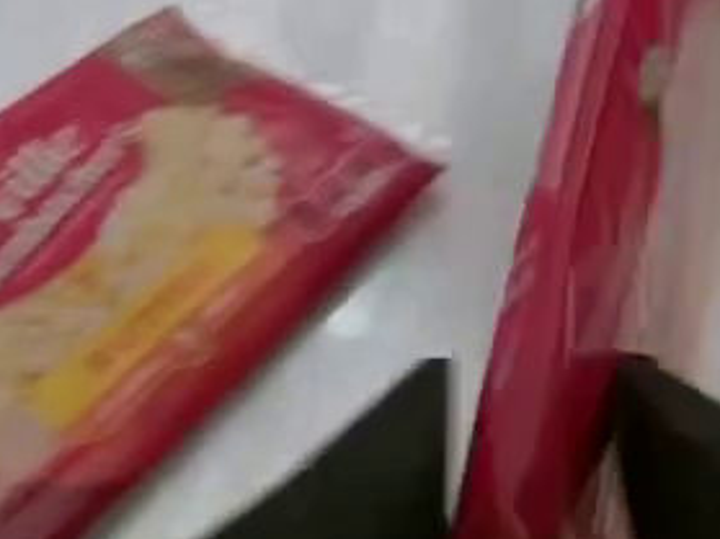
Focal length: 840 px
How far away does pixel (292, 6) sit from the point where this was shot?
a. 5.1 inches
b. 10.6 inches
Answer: b. 10.6 inches
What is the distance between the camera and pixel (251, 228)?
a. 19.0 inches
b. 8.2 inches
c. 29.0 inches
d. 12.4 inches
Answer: b. 8.2 inches
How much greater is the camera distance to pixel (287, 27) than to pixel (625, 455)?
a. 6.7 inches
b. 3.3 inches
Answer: a. 6.7 inches
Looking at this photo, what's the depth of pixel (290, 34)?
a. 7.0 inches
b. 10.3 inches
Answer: b. 10.3 inches
